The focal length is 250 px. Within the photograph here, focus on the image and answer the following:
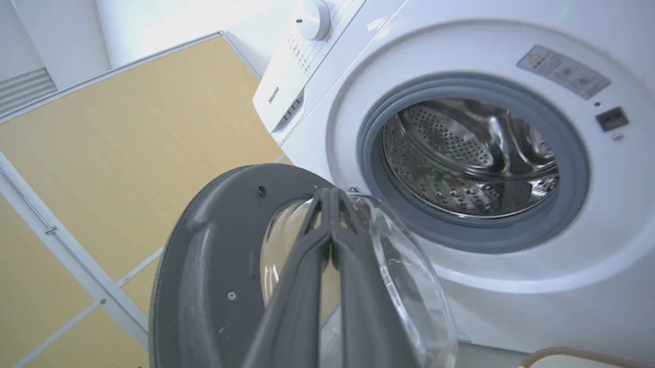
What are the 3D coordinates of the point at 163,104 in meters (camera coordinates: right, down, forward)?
(-0.686, -0.321, 1.042)

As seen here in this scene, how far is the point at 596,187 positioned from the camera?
0.300m

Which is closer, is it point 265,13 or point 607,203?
point 607,203

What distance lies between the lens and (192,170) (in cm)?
102.1

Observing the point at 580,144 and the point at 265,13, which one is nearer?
the point at 580,144

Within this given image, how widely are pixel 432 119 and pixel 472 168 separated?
7.69 inches

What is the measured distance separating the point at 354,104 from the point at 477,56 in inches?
7.55

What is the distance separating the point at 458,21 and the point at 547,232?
328 mm

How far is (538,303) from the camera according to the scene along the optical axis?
43.8 cm

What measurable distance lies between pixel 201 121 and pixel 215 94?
16.4cm

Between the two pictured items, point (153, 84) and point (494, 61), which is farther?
point (153, 84)

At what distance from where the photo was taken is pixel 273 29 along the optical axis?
1.046m

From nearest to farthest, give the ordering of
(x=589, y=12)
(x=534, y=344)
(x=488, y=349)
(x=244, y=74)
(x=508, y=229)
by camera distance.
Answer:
(x=589, y=12) < (x=508, y=229) < (x=534, y=344) < (x=488, y=349) < (x=244, y=74)

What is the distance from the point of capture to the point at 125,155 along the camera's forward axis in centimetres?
93.7

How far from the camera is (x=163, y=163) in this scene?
3.224 feet

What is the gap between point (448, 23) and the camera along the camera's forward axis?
0.941 ft

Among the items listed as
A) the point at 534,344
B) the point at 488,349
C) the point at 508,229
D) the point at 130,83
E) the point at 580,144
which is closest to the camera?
the point at 580,144

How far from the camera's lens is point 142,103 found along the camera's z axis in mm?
1010

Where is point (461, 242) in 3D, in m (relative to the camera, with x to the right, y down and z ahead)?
(0.256, 0.117, 0.473)

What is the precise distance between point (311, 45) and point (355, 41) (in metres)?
0.091

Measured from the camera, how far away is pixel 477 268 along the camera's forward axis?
0.487m

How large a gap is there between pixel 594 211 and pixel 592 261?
3.38 inches

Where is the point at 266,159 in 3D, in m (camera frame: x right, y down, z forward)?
(-0.289, -0.103, 1.210)
